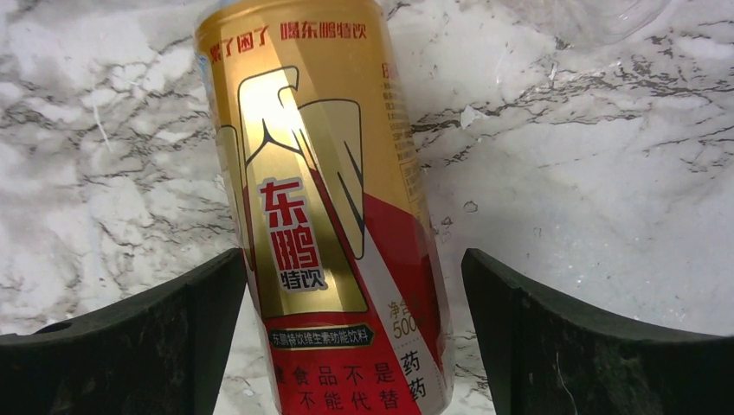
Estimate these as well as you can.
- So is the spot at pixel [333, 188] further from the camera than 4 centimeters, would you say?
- yes
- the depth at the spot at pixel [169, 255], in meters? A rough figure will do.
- 0.21 meters
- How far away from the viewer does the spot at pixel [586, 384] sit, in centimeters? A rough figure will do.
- 7 centimeters
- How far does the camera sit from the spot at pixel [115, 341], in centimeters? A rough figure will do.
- 7 centimeters
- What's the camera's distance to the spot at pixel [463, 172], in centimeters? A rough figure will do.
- 16 centimeters
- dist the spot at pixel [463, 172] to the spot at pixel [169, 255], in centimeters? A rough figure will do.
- 17 centimeters
